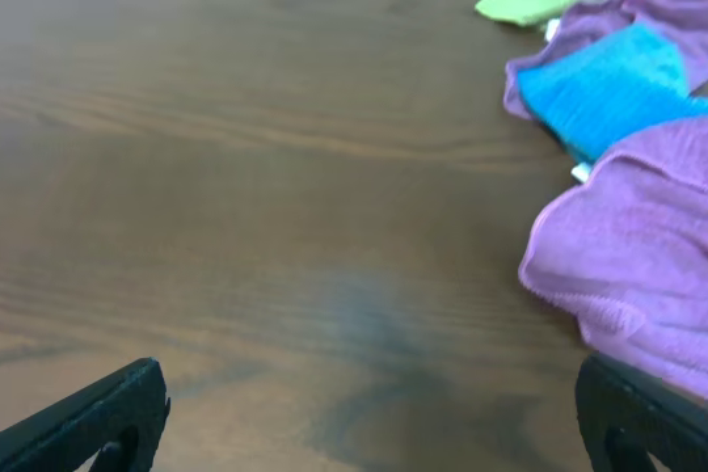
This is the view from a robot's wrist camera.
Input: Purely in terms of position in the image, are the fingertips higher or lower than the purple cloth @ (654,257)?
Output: Lower.
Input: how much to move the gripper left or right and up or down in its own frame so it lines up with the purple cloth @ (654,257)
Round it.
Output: 18 centimetres right, 5 centimetres down.
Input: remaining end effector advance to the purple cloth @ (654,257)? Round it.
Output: Roughly 17 centimetres.
